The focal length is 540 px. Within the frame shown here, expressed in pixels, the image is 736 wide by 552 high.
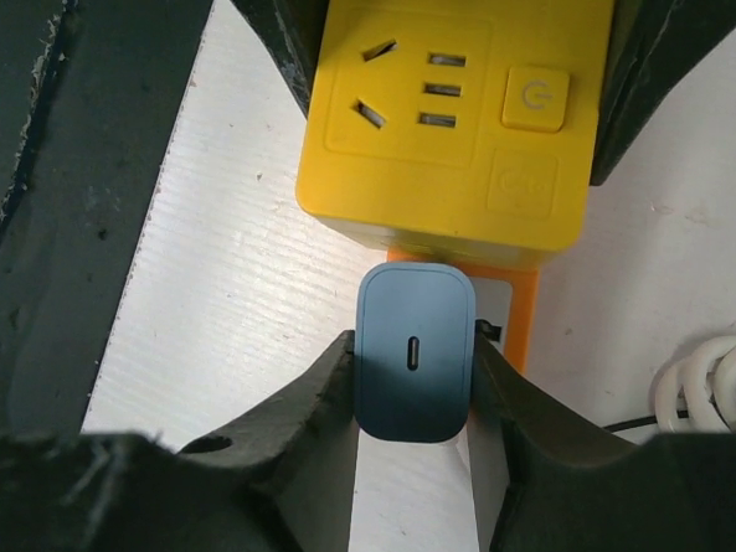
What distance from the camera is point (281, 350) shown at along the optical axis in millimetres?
213

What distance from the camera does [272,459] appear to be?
6.6 cm

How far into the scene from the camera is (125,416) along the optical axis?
22.9 cm

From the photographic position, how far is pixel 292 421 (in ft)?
0.28

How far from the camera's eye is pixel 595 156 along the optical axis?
12.0 cm

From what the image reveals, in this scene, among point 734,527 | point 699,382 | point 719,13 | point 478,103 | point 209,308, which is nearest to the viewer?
point 734,527

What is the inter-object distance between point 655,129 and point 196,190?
6.90 inches

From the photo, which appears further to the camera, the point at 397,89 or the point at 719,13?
the point at 397,89

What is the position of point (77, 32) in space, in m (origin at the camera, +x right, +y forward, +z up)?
(-0.118, 0.231, 0.100)

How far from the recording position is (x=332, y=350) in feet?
0.42

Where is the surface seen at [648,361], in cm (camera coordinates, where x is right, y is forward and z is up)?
(10.1, 18.2, -3.1)

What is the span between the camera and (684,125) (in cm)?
17.9

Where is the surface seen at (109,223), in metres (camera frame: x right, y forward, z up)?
(-0.105, 0.230, 0.021)

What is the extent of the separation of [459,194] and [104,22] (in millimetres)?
194

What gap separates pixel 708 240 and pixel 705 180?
0.02 m

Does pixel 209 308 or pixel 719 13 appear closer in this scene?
pixel 719 13

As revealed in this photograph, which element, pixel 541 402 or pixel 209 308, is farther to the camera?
pixel 209 308

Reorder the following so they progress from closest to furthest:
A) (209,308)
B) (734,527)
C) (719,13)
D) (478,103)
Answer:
(734,527) < (719,13) < (478,103) < (209,308)

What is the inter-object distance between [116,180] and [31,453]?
0.706ft

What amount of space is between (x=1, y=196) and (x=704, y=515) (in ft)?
0.91

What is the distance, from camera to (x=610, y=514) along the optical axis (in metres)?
0.05

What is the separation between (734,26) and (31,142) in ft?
0.83

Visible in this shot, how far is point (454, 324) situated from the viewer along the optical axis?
12.7cm
